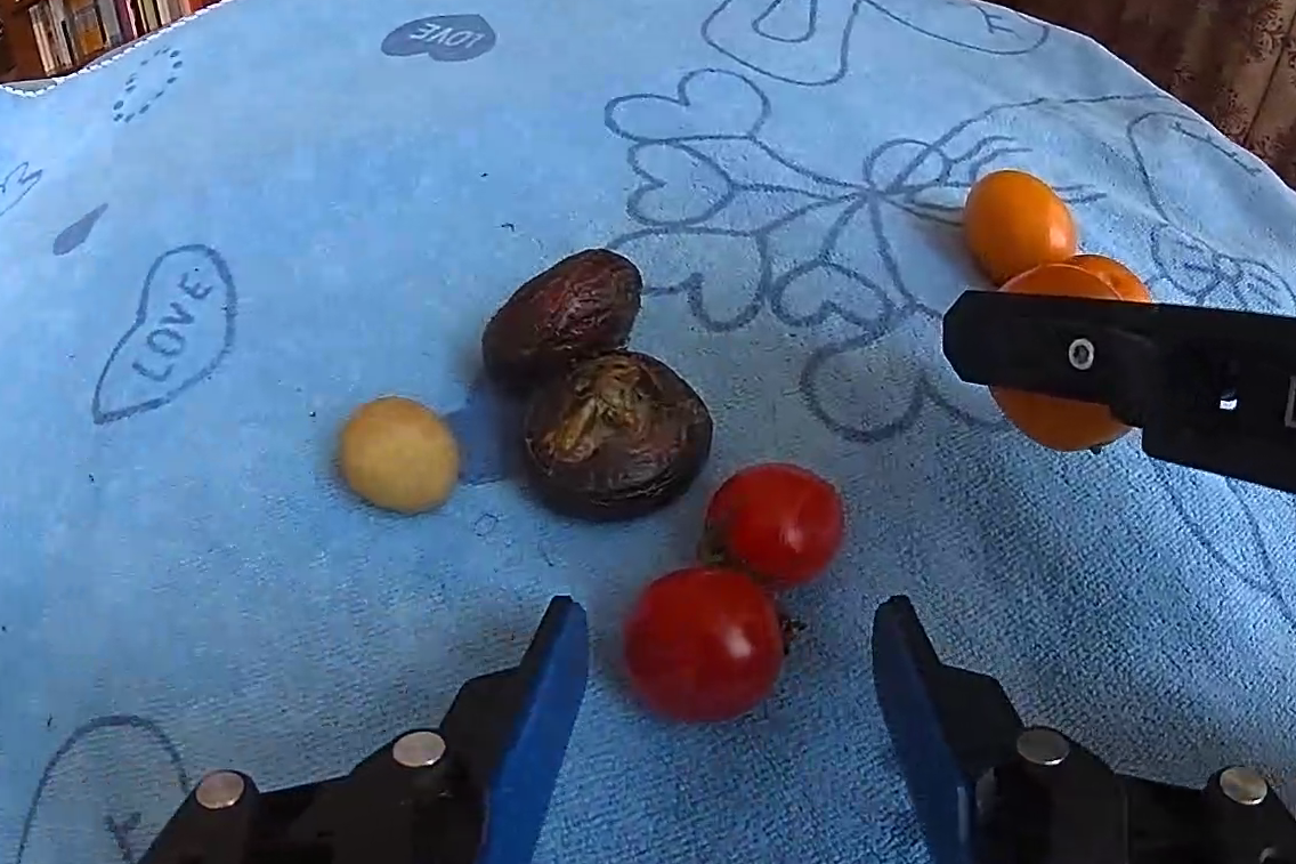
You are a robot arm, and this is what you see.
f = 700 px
width (the small red tomato near (704, 636)) = 2.8 centimeters
the small red tomato near (704, 636) to the blue cloth near (146, 249) straight line = 25.9 centimeters
viewer distance to the small red tomato near (704, 636) = 11.5 centimeters
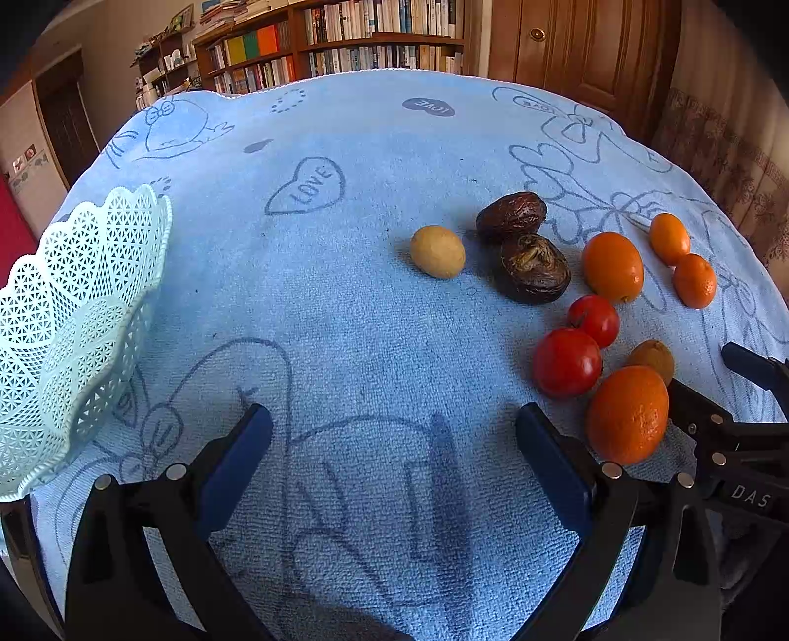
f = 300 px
width (the small tan fruit near (437, 248)) = 2.8 centimeters
the small tan fruit near (437, 248) to the orange near (612, 259) straight line = 9.5 centimeters
viewer distance to the small tan fruit near (437, 248) = 13.5 centimeters
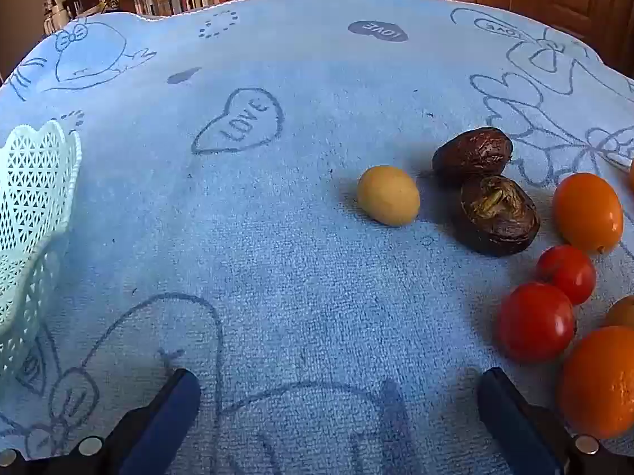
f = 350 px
the small tan fruit near (387, 191) to the orange near (587, 211) straight line = 9.4 centimeters
viewer distance to the small tan fruit near (387, 191) = 13.6 centimeters
